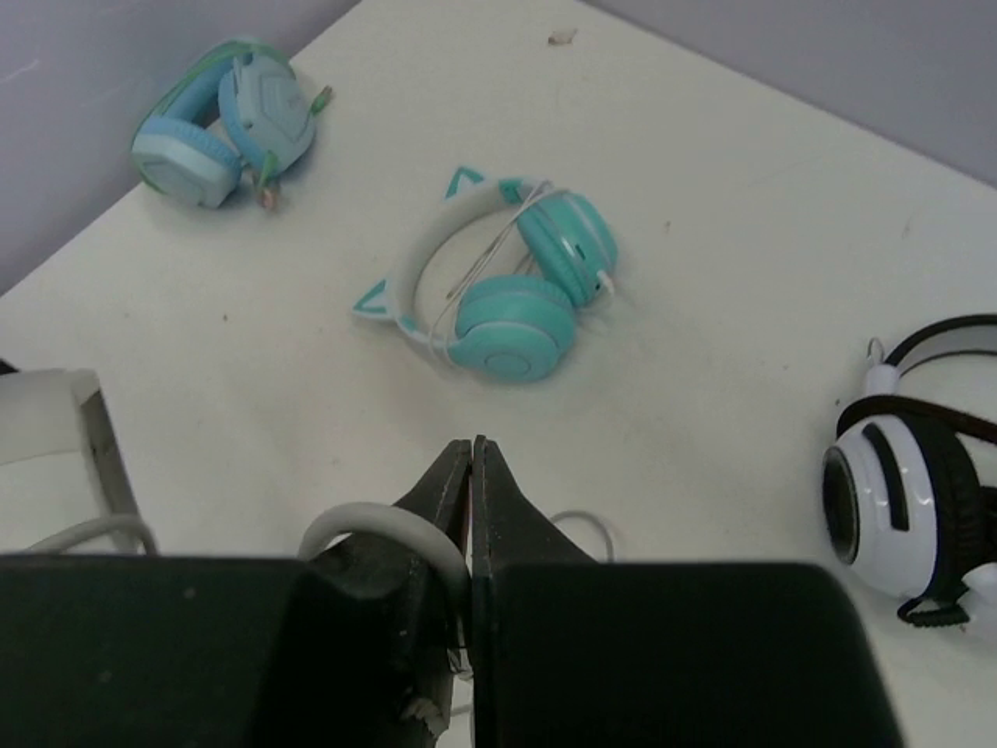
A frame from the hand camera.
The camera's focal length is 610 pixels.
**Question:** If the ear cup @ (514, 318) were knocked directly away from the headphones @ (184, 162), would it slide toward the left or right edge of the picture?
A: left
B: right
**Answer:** B: right

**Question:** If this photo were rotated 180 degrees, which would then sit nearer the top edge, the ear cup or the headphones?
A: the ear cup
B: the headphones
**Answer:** A: the ear cup

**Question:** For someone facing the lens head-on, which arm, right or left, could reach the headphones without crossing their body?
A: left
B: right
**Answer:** B: right

